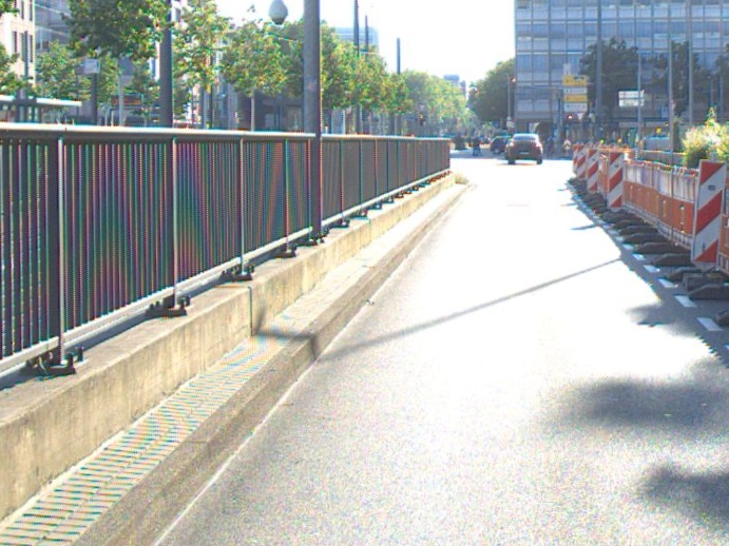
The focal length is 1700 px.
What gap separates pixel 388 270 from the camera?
1825 centimetres

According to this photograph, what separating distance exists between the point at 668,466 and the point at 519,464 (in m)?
0.71

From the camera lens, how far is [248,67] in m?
56.9

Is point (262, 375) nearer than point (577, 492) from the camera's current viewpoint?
No

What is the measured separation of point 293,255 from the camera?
48.0ft

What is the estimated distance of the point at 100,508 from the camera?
641cm

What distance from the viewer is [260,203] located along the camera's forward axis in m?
13.2

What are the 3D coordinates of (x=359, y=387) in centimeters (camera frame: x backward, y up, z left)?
(-1047, -66, 3)

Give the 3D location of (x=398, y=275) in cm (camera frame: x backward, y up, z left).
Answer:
(-1860, -3, -37)

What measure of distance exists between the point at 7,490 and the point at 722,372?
20.2 feet

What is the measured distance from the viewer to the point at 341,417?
9.28 meters

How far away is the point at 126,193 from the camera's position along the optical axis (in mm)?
8696

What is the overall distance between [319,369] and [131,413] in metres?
3.20

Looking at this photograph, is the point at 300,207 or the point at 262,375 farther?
the point at 300,207

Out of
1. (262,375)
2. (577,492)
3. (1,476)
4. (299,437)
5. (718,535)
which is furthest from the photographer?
(262,375)

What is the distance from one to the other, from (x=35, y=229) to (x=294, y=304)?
262 inches

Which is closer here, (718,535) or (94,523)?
(94,523)

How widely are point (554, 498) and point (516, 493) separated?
17 cm

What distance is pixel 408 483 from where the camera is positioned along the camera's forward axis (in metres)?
7.55

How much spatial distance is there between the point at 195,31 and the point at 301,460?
127 feet

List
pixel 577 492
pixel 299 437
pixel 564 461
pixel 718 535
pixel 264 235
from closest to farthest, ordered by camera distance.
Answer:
pixel 718 535 < pixel 577 492 < pixel 564 461 < pixel 299 437 < pixel 264 235

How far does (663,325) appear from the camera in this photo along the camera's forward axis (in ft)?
45.7

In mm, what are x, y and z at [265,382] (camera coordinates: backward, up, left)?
(-9525, -567, 537)
